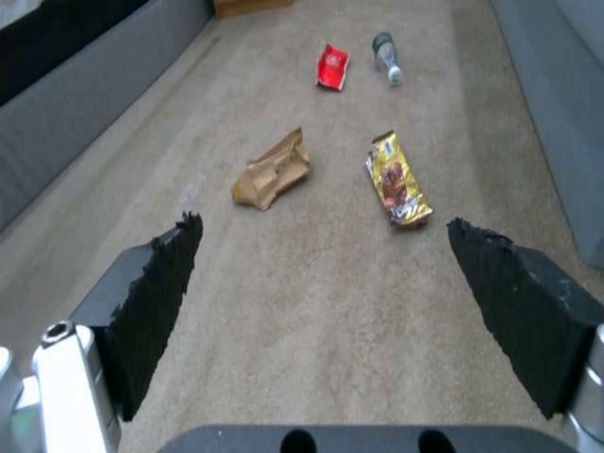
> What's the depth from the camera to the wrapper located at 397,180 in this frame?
~593 mm
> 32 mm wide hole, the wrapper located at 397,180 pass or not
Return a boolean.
false
